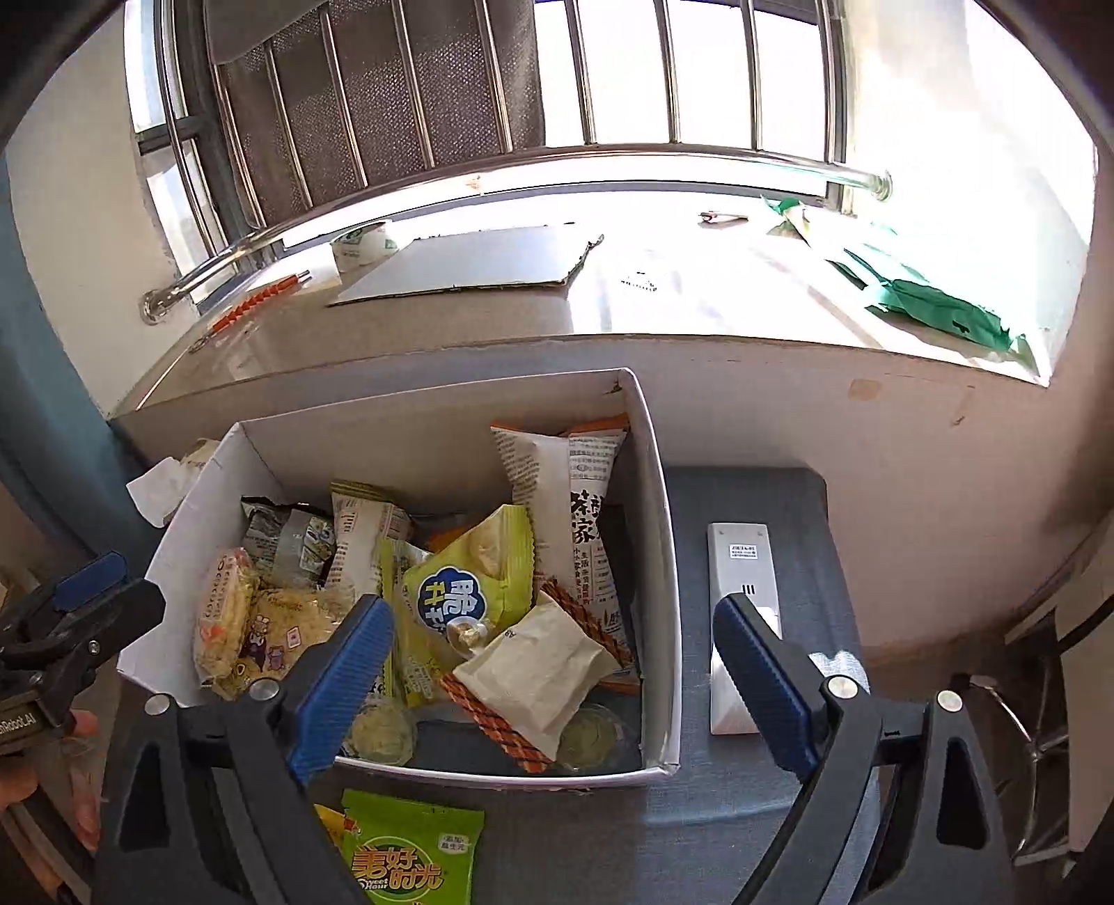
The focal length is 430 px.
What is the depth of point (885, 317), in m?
0.27
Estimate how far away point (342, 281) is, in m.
0.46
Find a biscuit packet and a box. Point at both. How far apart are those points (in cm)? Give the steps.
Biscuit packet: at (473, 589), depth ~ 19.8 cm
Box: at (423, 444), depth ~ 27.0 cm
Offset in the image plane ~ 8.8 cm
Depth offset = 27.0 - 19.8 = 7.2 cm
Total distance = sqrt(offset in the image plane**2 + depth offset**2) = sqrt(8.8**2 + 7.2**2) = 11.4 cm
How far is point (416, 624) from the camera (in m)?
0.22
